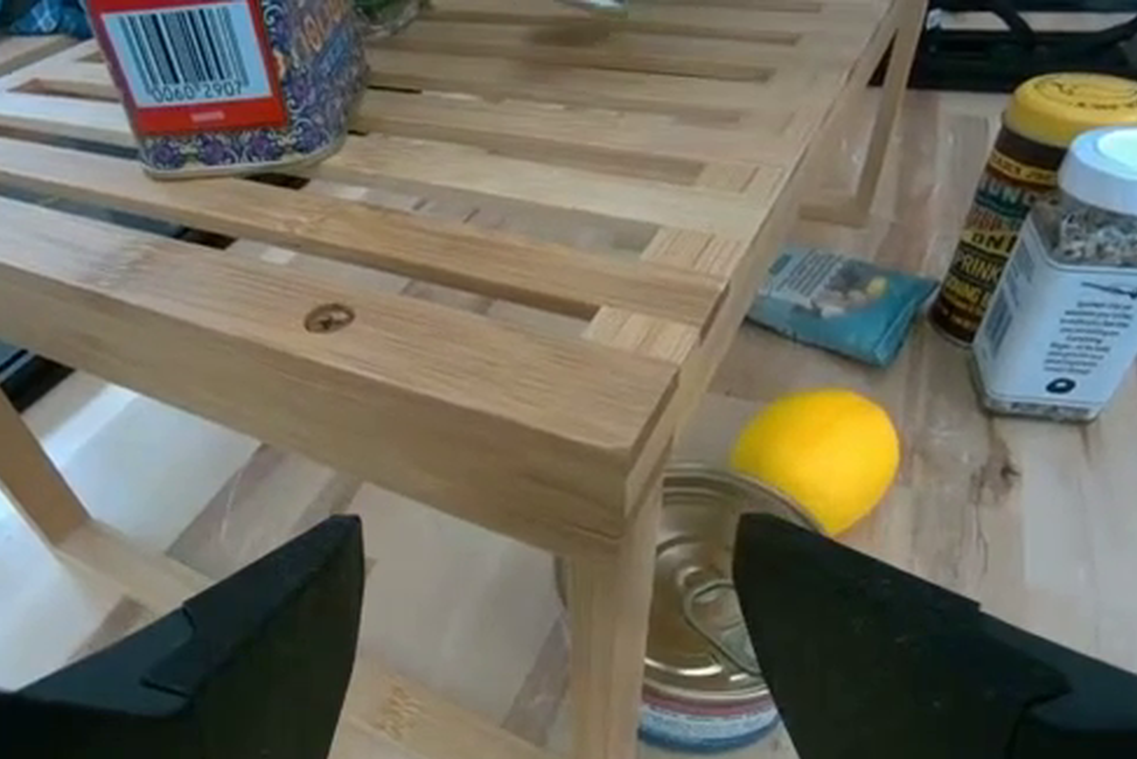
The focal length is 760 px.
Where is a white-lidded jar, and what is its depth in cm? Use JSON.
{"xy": [1110, 237], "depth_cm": 26.3}
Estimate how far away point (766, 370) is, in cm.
36.7
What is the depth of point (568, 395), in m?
0.106
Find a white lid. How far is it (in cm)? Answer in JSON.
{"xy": [1131, 166], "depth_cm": 25.4}
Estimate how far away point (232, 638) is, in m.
0.071
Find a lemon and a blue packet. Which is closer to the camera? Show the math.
Lemon: pixel (820, 444), depth ~ 26.7 cm
Blue packet: pixel (836, 302), depth ~ 36.2 cm
Comparison: 26.7 < 36.2
Answer: lemon
